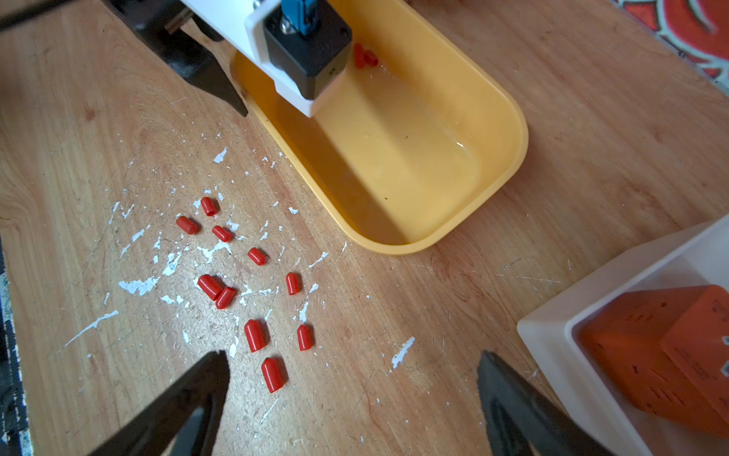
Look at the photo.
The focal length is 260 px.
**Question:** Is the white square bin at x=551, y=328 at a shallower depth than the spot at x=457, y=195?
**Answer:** yes

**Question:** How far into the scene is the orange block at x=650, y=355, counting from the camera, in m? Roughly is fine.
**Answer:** about 0.16m

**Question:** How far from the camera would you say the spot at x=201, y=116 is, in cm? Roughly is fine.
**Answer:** about 29cm

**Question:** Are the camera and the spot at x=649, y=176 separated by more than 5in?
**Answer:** yes

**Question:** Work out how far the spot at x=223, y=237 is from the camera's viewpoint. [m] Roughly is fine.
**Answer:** about 0.25m

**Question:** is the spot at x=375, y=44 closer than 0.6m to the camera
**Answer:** yes

